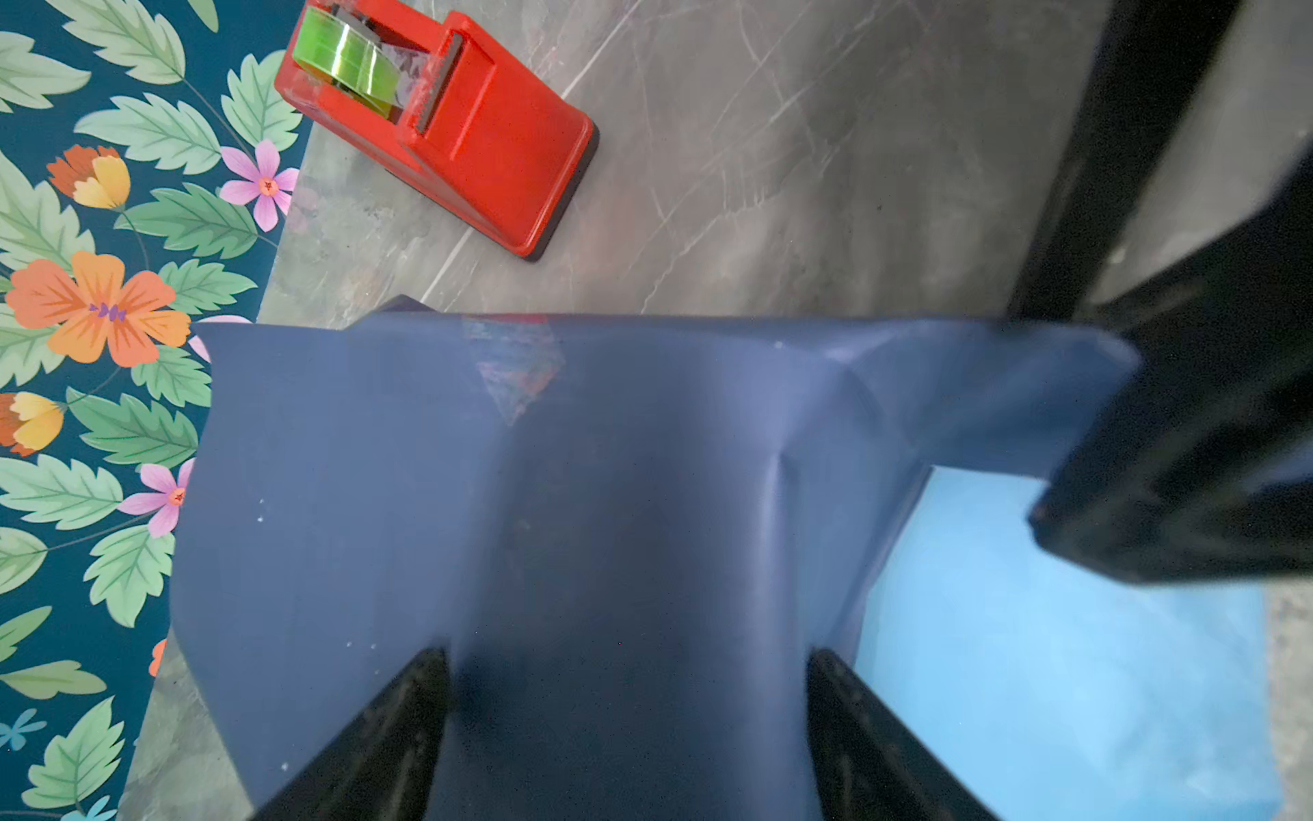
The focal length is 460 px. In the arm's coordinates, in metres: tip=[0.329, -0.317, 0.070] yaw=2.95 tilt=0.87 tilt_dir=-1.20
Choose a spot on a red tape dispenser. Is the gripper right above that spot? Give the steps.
Red tape dispenser: at (444, 78)
Going straight down, the gripper lands at: (626, 680)
Error right in the image ~ -0.061 m
Error up in the image ~ 0.165 m
Image right, in the arm's axes = (cos(yaw), sin(yaw)) = (cos(2.95), sin(2.95)) = (-0.982, 0.190)
Image up, in the arm's axes = (-sin(yaw), cos(yaw)) = (-0.190, -0.982)
Move = error right * image right + error up * image up = -0.061 * (-0.982, 0.190) + 0.165 * (-0.190, -0.982) = (0.029, -0.174) m
Goal = tip + move = (0.329, -0.317) + (0.029, -0.174) = (0.358, -0.491) m
Distance to move = sqrt(0.029**2 + (-0.174)**2) = 0.176 m
Lined up (within 0.02 m)? 0.176 >= 0.02, so no
